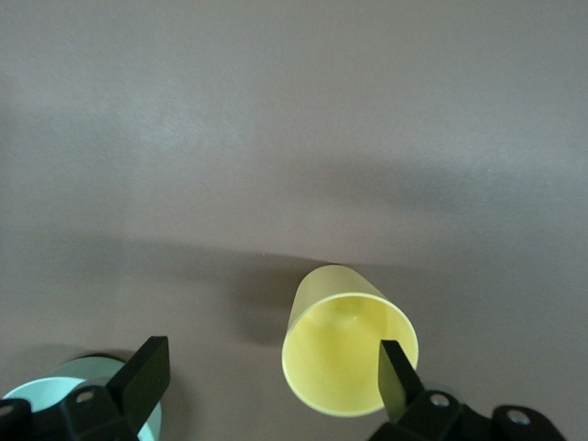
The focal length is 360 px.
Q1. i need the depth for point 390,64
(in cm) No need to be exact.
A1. 25

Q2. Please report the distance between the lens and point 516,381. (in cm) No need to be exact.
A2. 30

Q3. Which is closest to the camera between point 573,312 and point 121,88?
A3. point 121,88

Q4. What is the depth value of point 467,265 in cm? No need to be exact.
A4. 28

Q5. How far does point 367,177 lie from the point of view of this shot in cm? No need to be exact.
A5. 26

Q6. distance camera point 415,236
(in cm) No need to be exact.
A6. 27

